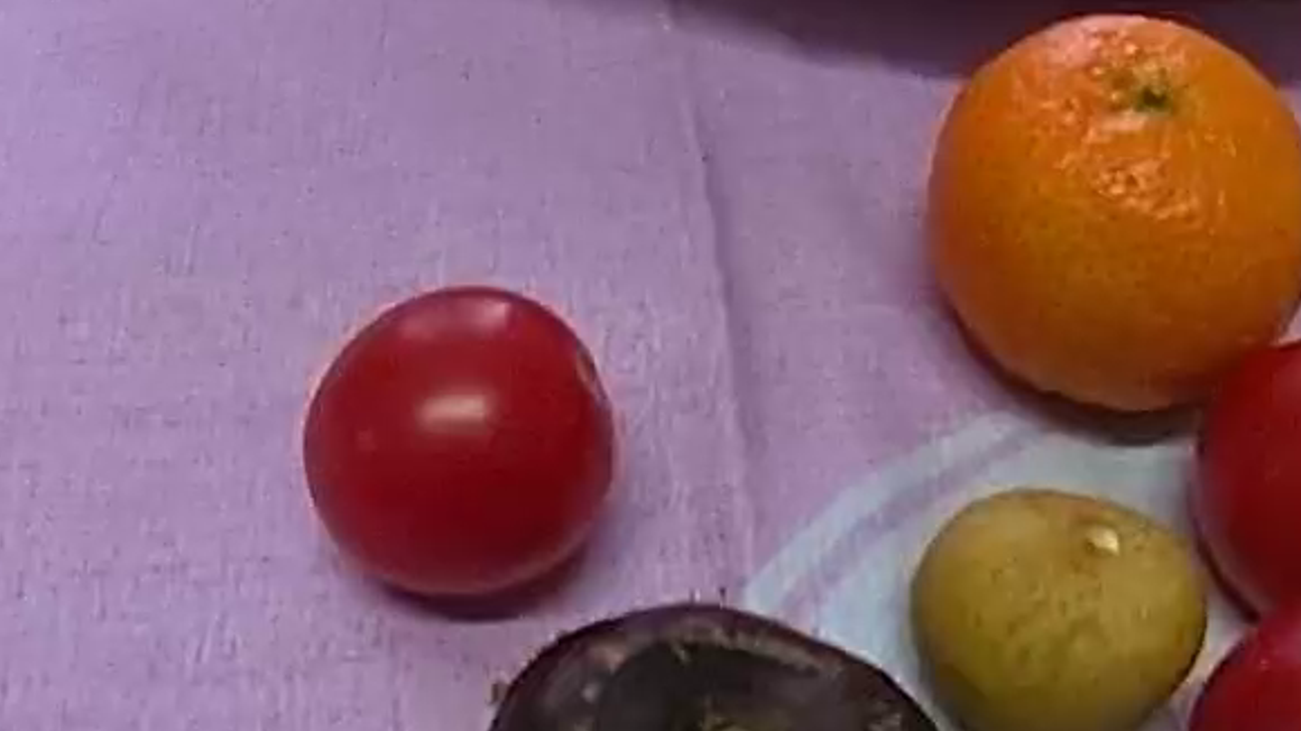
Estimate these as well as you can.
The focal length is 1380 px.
### For horizontal centring in the photo, must the yellow-green fruit near (1059, 624) travel left or right?
Left

### For the red tomato near (460, 445) to reach the yellow-green fruit near (1059, 624), which vertical direction in the image does it need to move?
Down

### Horizontal position check: is the yellow-green fruit near (1059, 624) right or left of the red tomato near (460, 445) in the image?
Right

### Is the red tomato near (460, 445) wider than a width of 16 mm? True or false?
True

